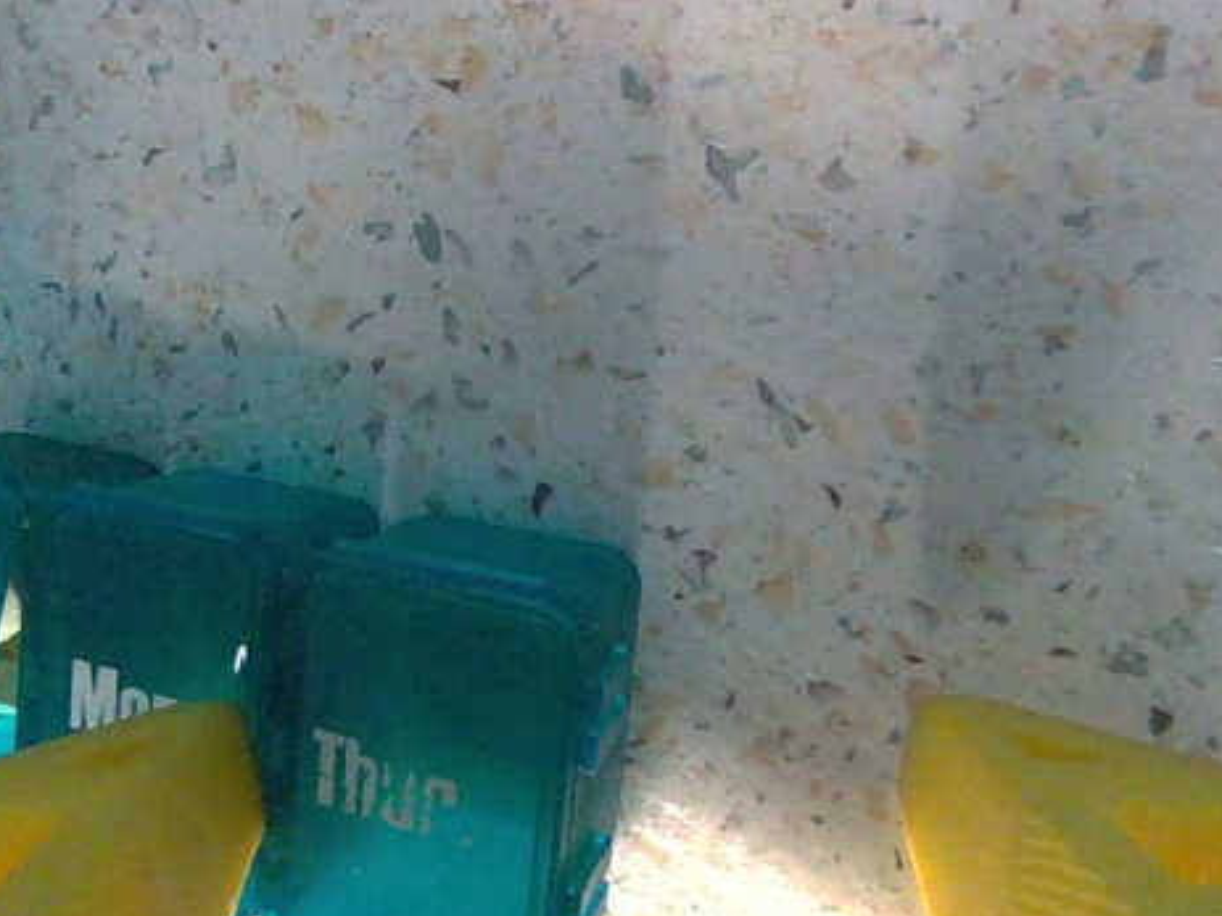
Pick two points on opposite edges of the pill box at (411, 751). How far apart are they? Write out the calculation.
True size ≈ 3.3 cm
Edge pixels: (258, 732), (619, 777)
Size in pixels = √((619 - 258)² + (777 - 732)²) = 364 px
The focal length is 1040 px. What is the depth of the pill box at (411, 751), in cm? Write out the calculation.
Depth = focal length · true size / size in pixels = 1040 · 3.3 / 364 = 9.4 cm
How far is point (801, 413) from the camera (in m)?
0.098
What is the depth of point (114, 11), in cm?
12.0
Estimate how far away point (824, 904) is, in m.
0.100
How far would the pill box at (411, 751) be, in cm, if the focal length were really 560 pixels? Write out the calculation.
Depth = focal length · true size / size in pixels = 560 · 3.3 / 364 = 5.1 cm
